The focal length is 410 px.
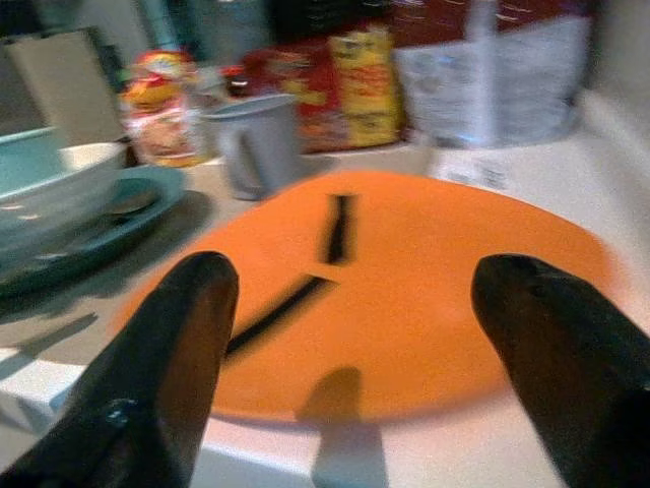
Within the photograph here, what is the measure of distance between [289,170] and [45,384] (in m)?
0.25

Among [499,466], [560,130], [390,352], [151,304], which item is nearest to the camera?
[151,304]

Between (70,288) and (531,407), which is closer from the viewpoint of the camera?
(531,407)

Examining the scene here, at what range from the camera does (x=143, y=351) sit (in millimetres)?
61

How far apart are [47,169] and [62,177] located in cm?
3.2

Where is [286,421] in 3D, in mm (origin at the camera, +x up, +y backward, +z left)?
(-61, -137, 13)

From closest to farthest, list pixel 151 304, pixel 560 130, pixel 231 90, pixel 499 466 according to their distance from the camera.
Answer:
1. pixel 151 304
2. pixel 499 466
3. pixel 560 130
4. pixel 231 90

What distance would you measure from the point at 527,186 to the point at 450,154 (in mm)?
106

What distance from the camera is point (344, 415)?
5.37 inches

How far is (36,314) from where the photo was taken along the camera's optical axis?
248mm

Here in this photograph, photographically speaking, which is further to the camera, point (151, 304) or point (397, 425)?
point (397, 425)

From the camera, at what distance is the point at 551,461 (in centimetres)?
7.4

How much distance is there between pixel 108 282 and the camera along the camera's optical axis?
0.27 m

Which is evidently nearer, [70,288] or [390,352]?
[390,352]

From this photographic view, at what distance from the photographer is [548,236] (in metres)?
0.20

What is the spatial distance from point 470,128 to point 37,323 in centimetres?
36.5

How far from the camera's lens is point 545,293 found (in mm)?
76

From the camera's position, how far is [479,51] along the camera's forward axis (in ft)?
1.15

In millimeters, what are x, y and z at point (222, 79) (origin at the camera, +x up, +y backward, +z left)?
(215, -553, 139)

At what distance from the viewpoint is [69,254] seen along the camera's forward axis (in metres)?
0.26

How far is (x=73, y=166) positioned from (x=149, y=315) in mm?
333

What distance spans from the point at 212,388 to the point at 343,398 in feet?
0.23

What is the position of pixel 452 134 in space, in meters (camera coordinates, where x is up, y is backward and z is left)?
(0.099, -0.389, -0.119)
